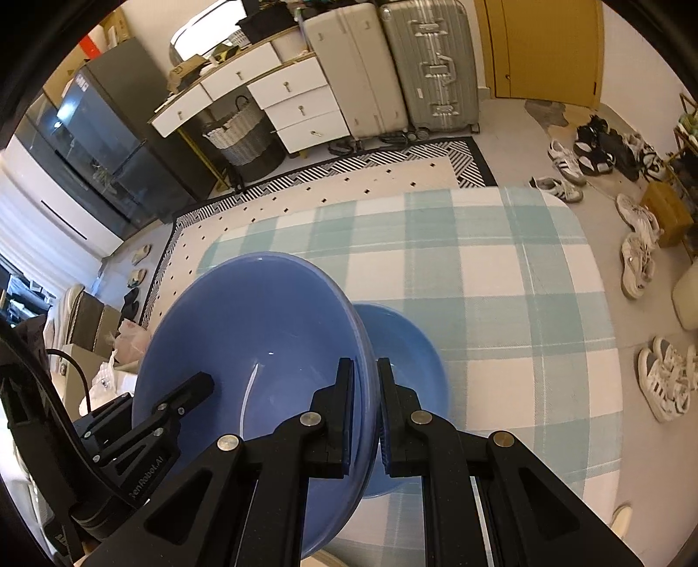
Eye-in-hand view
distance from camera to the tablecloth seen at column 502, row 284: 30.9 centimetres
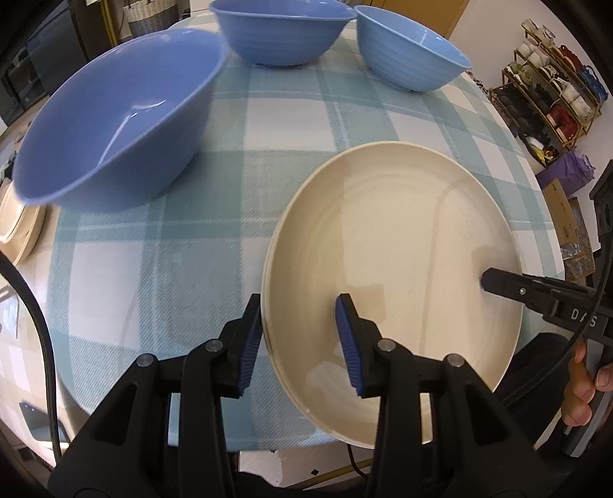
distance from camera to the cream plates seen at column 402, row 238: 16.1 centimetres
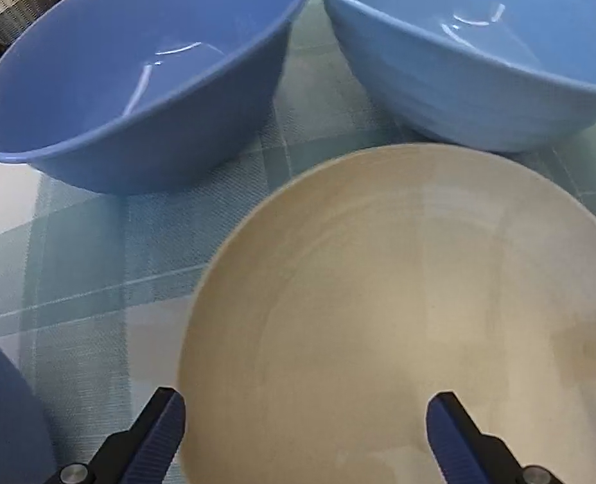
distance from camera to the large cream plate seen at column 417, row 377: 16.1 centimetres
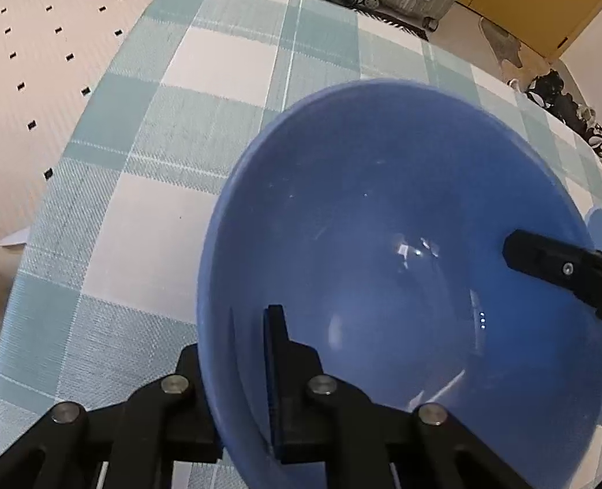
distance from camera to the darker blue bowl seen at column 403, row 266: 19.6 centimetres
